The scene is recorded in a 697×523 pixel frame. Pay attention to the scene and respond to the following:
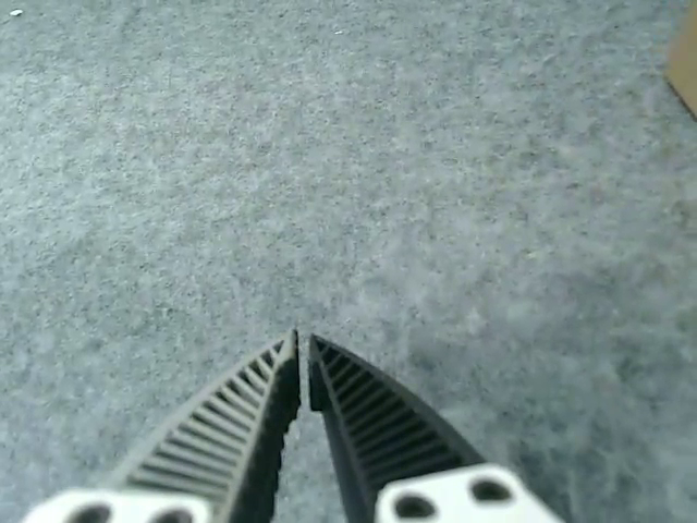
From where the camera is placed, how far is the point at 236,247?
0.22 meters

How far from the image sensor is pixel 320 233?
0.707 feet

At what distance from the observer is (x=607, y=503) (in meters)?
0.15

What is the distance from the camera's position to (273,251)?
0.706 feet

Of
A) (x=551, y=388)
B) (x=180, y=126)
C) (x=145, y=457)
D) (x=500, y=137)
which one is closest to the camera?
(x=145, y=457)

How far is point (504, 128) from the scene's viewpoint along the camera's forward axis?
0.23m

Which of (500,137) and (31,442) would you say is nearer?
(31,442)

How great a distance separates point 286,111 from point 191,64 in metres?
0.09

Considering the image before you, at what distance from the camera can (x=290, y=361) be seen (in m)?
0.12

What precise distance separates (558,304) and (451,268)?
0.04 metres

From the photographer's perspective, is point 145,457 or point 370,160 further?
point 370,160

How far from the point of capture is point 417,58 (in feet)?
0.88

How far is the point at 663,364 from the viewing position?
0.16 meters

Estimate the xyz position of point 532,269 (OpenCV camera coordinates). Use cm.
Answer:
(7.0, 0.2, 18.9)

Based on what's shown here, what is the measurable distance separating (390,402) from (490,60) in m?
0.22

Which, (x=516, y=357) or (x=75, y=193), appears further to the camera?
(x=75, y=193)

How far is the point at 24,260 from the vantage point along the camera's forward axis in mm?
239

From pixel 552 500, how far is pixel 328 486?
0.07 meters

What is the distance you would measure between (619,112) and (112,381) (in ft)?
0.81

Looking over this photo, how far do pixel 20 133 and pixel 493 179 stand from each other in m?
0.28

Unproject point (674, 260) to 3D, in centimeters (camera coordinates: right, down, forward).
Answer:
(12.0, -0.1, 18.1)

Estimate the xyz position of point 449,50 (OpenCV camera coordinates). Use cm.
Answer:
(5.4, -11.6, 26.7)

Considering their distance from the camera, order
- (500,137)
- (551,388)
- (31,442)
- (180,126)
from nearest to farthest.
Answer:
(551,388) → (31,442) → (500,137) → (180,126)
